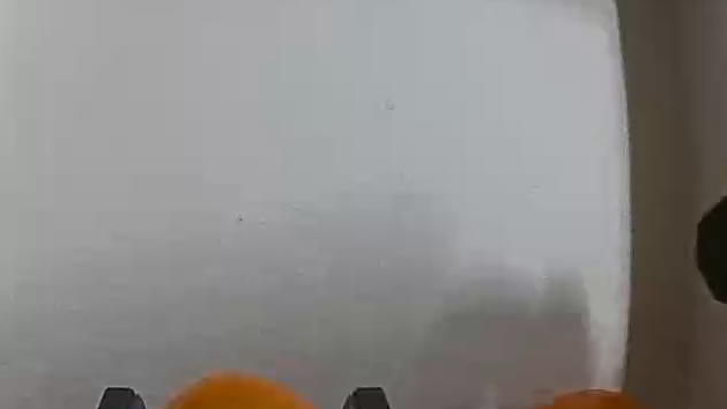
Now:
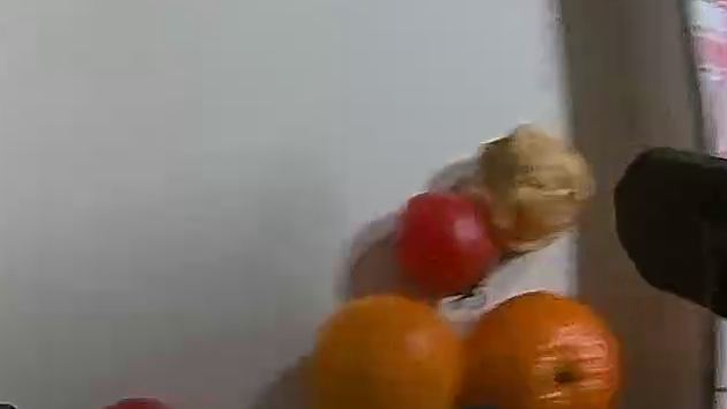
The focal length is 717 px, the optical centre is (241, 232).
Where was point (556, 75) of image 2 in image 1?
[622, 158]
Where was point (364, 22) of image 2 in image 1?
[434, 88]
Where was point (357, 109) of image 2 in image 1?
[423, 183]
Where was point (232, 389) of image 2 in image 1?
out of view
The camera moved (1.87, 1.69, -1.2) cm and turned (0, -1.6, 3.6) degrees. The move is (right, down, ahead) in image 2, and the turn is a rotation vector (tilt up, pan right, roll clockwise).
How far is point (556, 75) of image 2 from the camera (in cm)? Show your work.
Match in image 1: (622, 158)
Lens distortion: too large to triangulate
Estimated depth ≈ 18.1 cm
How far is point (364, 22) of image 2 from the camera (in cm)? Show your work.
Match in image 1: (434, 88)
Lens distortion: too large to triangulate
Estimated depth ≈ 18.7 cm
